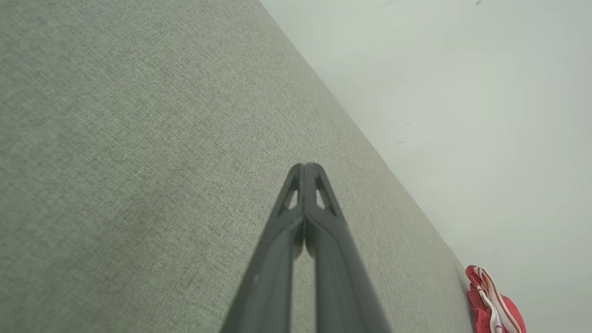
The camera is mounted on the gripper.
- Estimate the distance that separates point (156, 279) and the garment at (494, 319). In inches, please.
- about 20.4 in
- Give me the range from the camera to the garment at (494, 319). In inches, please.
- about 17.6 in
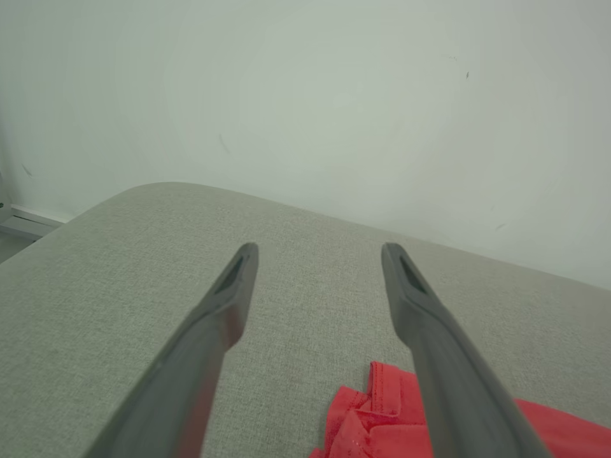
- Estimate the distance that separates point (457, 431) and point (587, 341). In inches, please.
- about 15.6 in
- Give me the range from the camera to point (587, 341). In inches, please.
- about 12.5 in
